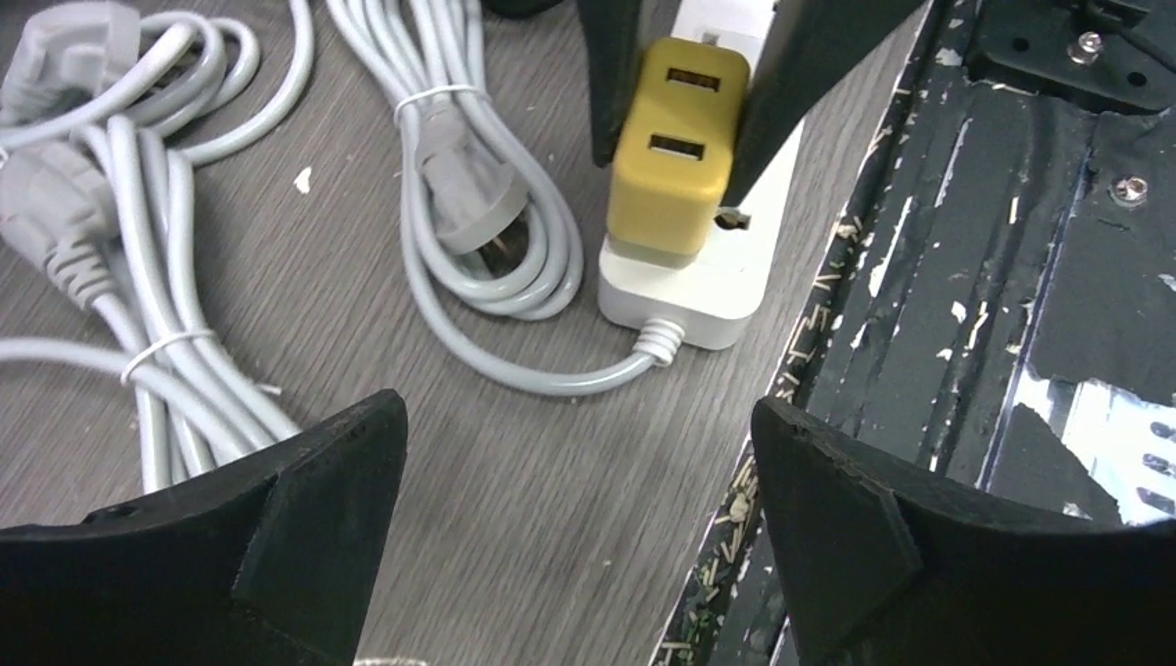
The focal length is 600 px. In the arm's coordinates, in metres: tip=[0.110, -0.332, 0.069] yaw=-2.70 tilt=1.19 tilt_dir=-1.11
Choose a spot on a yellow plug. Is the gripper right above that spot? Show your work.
Yellow plug: pixel (676, 149)
Where the gripper would land: (589, 440)
Error right in the picture: about 0.024 m
Error up in the picture: about 0.054 m
Picture right, in the arm's axes = (cos(yaw), sin(yaw)) = (cos(-2.70), sin(-2.70)) = (-0.904, -0.427)
Picture up, in the arm's axes = (-sin(yaw), cos(yaw)) = (0.427, -0.904)
Move = error right * picture right + error up * picture up = 0.024 * (-0.904, -0.427) + 0.054 * (0.427, -0.904) = (0.001, -0.059) m
New position = tip + move = (0.110, -0.332) + (0.001, -0.059) = (0.111, -0.391) m
Distance to move = sqrt(0.001^2 + (-0.059)^2) = 0.059 m
Lined up (within 0.02 m)? 0.059 >= 0.02, so no
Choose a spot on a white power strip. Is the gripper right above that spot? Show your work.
White power strip: pixel (703, 297)
Where the gripper would land: (589, 440)
Error right in the picture: about 0.035 m
Error up in the picture: about 0.034 m
Picture right, in the arm's axes = (cos(yaw), sin(yaw)) = (cos(-2.70), sin(-2.70)) = (-0.904, -0.427)
Picture up, in the arm's axes = (-sin(yaw), cos(yaw)) = (0.427, -0.904)
Move = error right * picture right + error up * picture up = 0.035 * (-0.904, -0.427) + 0.034 * (0.427, -0.904) = (-0.017, -0.046) m
New position = tip + move = (0.110, -0.332) + (-0.017, -0.046) = (0.093, -0.378) m
Distance to move = sqrt((-0.017)^2 + (-0.046)^2) = 0.049 m
Lined up (within 0.02 m)? 0.049 >= 0.02, so no
